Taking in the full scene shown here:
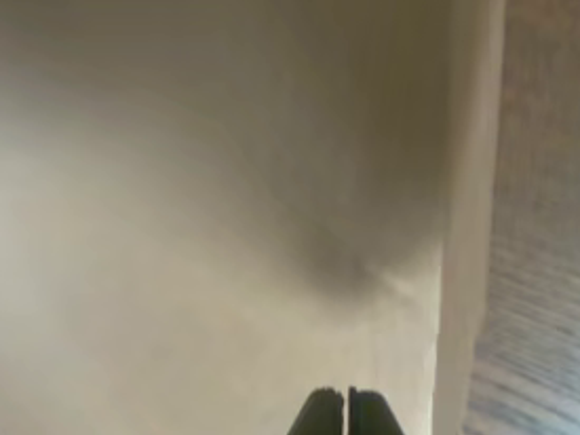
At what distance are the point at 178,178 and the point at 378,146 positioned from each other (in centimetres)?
7.3

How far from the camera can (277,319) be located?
9.58 inches

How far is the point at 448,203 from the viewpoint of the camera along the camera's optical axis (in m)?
0.21

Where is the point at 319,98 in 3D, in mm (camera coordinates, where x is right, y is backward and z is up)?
(10, -216, 38)

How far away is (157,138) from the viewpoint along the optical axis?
0.787 feet

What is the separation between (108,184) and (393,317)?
112 millimetres

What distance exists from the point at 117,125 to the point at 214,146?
38mm

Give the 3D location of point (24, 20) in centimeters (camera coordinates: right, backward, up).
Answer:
(-9.4, -24.6, 7.0)

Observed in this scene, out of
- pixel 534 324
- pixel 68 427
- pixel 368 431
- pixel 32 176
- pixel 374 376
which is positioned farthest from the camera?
pixel 68 427

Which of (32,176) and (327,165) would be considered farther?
(32,176)

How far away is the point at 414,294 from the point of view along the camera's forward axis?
0.22 metres

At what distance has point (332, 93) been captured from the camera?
0.21 m

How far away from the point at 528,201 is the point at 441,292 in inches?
1.61

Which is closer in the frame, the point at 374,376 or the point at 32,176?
the point at 374,376

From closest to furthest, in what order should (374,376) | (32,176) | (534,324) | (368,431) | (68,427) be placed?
(368,431) → (534,324) → (374,376) → (32,176) → (68,427)

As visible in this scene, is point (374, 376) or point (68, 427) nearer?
point (374, 376)

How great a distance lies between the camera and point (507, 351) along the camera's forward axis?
21.6cm

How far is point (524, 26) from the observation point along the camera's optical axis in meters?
0.19

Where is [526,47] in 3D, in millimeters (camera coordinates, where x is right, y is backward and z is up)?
(68, -188, 49)

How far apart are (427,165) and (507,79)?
0.118 feet

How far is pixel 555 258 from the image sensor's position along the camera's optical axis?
202mm

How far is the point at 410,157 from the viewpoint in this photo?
21.1cm

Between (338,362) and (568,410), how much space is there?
7.6 centimetres
